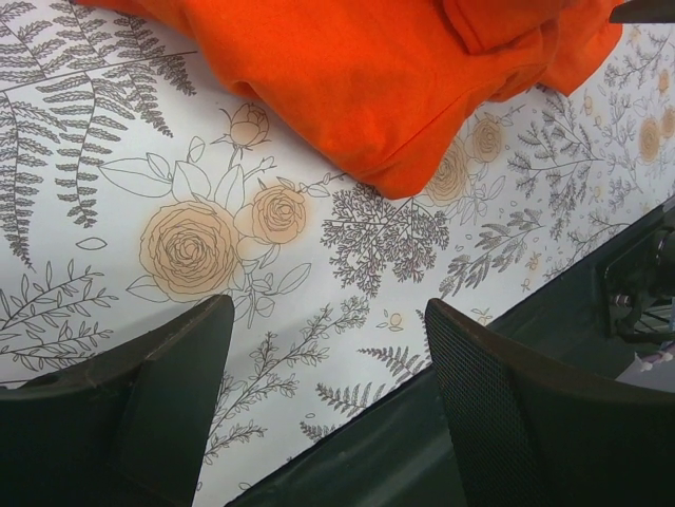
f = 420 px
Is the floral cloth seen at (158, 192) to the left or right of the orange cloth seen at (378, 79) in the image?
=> left
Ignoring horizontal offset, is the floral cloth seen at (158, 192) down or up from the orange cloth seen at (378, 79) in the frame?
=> down
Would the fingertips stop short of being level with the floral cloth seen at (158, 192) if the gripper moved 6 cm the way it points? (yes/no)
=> no
